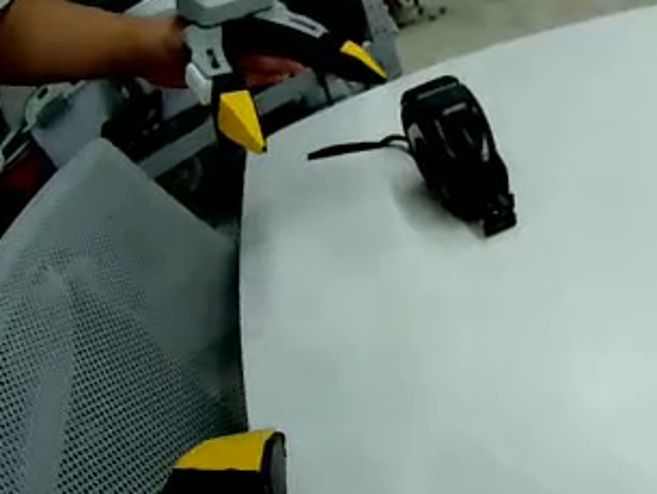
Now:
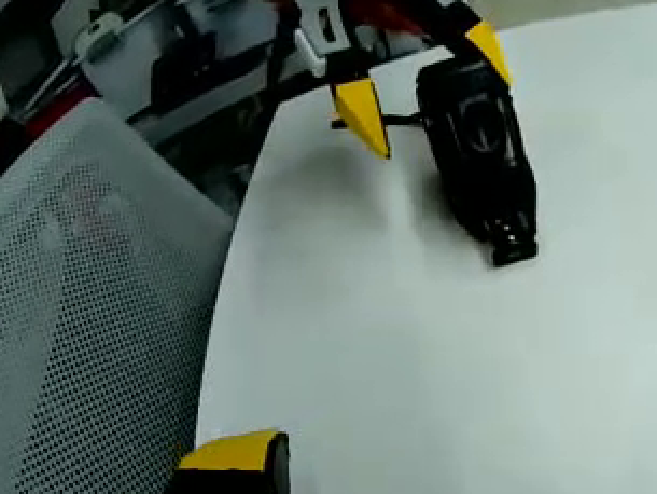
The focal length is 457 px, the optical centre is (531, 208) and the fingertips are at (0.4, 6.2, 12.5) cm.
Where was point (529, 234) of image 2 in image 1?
[509, 208]
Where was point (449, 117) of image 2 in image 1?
[437, 124]
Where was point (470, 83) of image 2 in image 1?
[450, 96]
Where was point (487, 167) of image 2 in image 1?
[468, 162]
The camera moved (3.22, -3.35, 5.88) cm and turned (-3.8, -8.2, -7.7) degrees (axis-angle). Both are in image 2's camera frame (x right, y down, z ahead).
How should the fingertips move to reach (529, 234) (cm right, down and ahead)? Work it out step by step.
In image 1: (509, 208)
Lens distortion: small
Without the rotation = (509, 208) rotated by (3.8, 8.2, 7.7) degrees = (577, 179)
Parallax in y = 179 - 234 = -55 px
Pixels from centre = 179 - 208 = -29 px
Depth = (focal length · move down - pixels from centre · move ahead) / parallax = (457 · (-3.35) - (-29) · 5.88) / (-55) = (-1530.95 - (-170.52)) / (-55) = -1360.43 / (-55) = 24.7 cm
Right of the camera = (x - centre x) · depth / focal length = (529 - 531) · 24.7 / 457 = -0.1 cm
Down from the camera = (y - centre y) · depth / focal length = (234 - 208) · 24.7 / 457 = 1.4 cm
From the fingertips = (right, down, depth) - fingertips = (-0.1, 1.4, 24.7) - (0.4, 6.2, 12.5) = (-0.5, -4.8, 12.2) cm
Between the fingers? no
